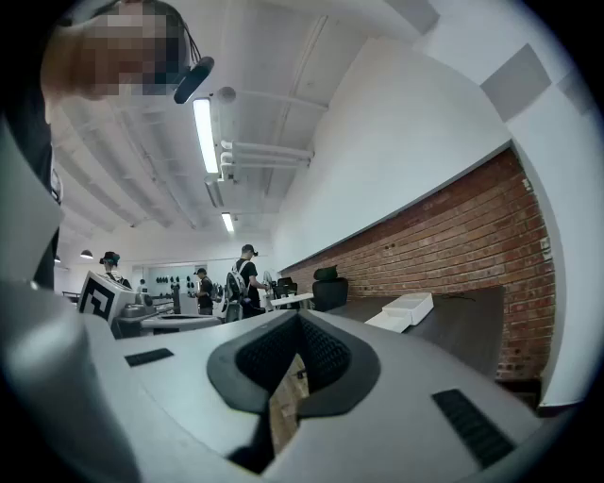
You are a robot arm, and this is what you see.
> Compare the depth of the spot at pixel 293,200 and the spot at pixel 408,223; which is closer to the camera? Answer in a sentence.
The nearer one is the spot at pixel 408,223.
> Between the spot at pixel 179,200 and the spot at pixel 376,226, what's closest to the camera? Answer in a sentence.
The spot at pixel 376,226 is nearer.
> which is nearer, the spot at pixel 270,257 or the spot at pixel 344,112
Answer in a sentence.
The spot at pixel 344,112 is closer.
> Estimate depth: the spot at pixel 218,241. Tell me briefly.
About 16.1 ft.
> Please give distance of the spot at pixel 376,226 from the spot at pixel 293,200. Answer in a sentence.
It's about 6.9 ft.
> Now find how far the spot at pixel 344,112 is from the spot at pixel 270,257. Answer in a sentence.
I'd say 15.6 ft.
